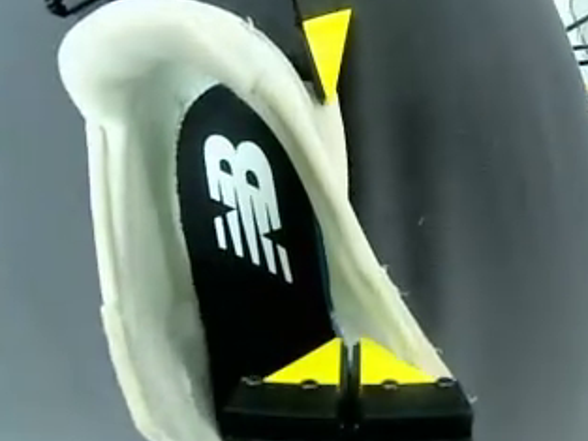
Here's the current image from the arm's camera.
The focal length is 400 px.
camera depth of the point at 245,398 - 0.083 m.
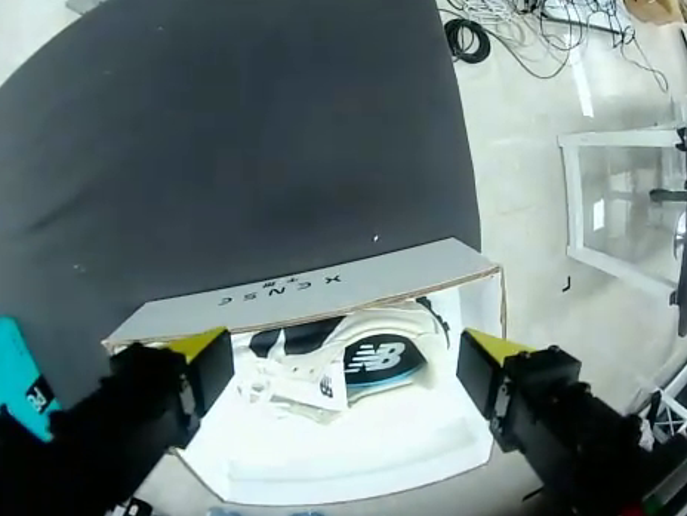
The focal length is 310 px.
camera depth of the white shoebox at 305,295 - 0.269 m.
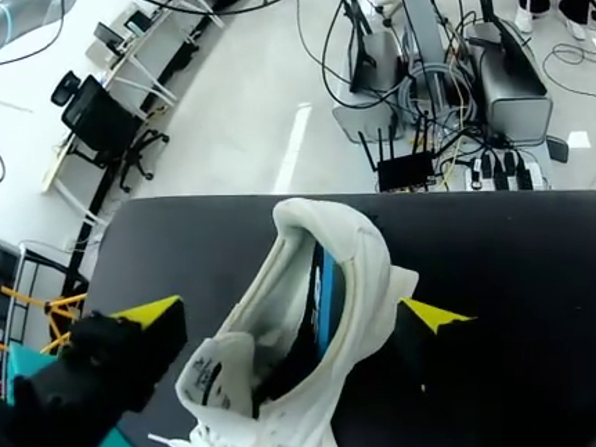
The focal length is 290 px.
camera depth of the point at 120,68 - 2.215 m.
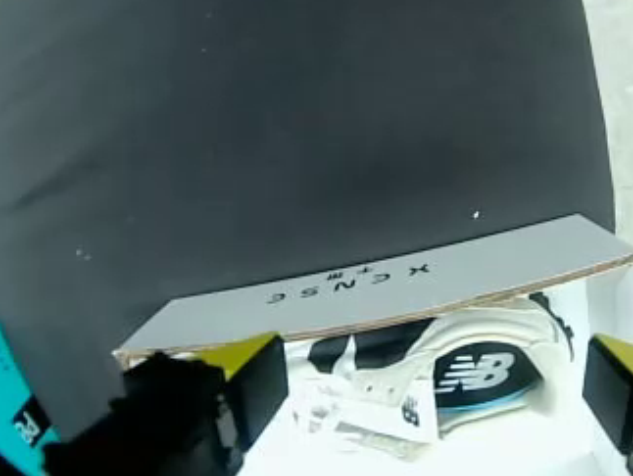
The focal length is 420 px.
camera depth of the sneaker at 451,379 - 0.286 m.
